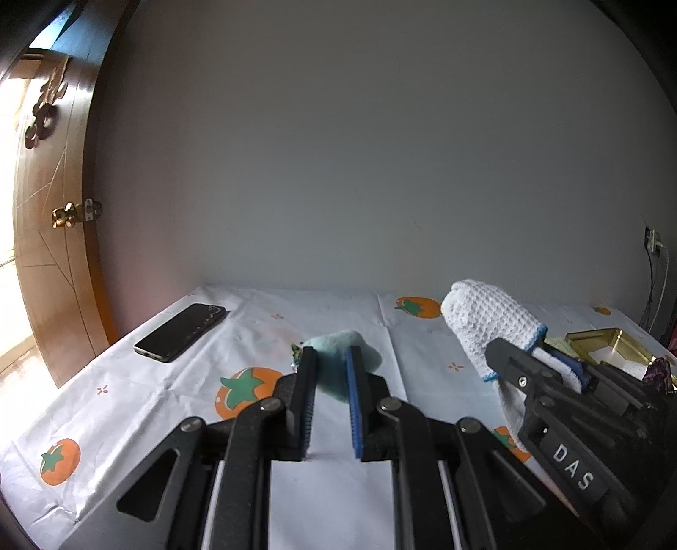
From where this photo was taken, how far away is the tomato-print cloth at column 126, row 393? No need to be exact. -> About 8 inches
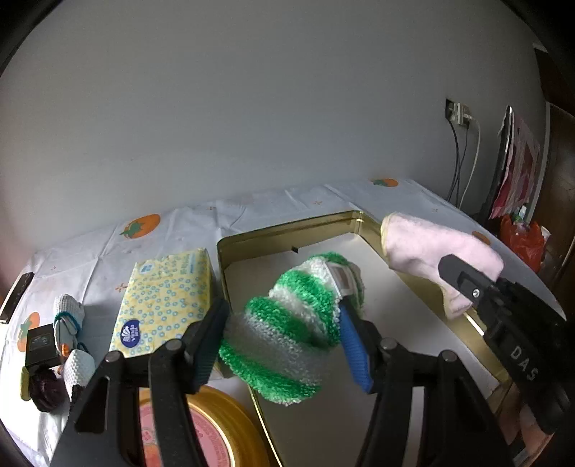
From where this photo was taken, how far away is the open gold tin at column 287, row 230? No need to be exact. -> About 11 inches
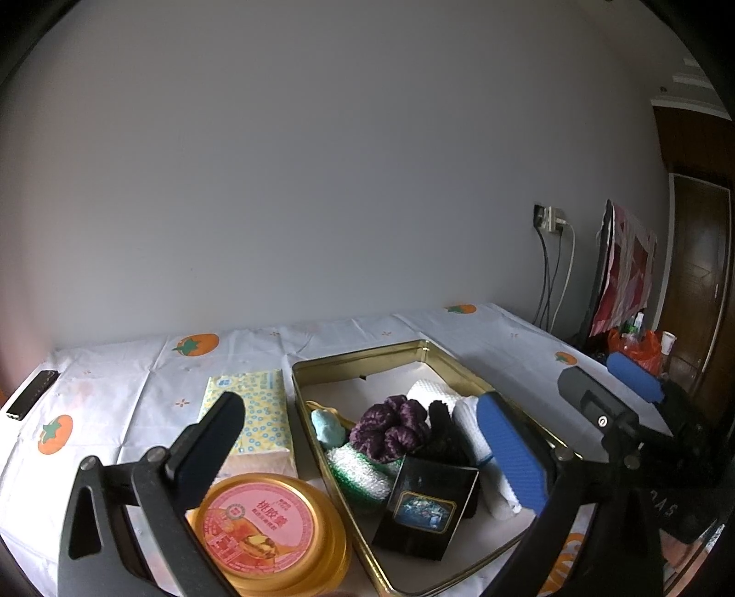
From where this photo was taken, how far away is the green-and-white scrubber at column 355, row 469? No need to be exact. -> About 7 inches
